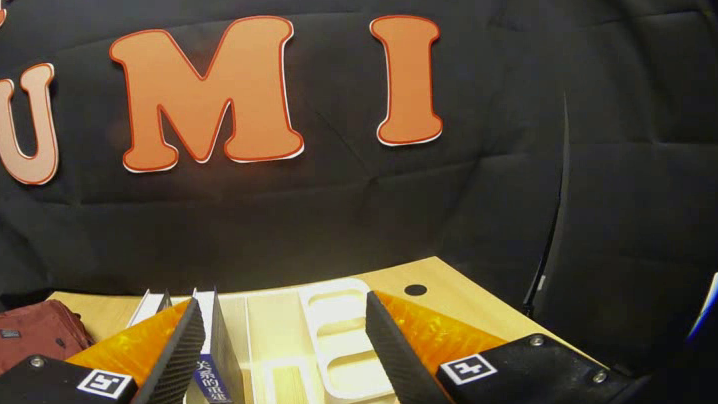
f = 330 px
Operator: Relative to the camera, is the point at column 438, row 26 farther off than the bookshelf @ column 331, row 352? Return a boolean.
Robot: true
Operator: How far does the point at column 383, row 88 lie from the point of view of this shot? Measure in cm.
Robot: Roughly 59.3 centimeters.
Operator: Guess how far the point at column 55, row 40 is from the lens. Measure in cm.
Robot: The depth is 33.9 centimeters.
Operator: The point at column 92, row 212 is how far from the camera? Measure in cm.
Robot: Around 52.0 centimeters.
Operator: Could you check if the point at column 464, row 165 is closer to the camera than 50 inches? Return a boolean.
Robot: true
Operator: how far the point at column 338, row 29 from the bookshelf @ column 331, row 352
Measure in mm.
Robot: Around 598 millimeters.
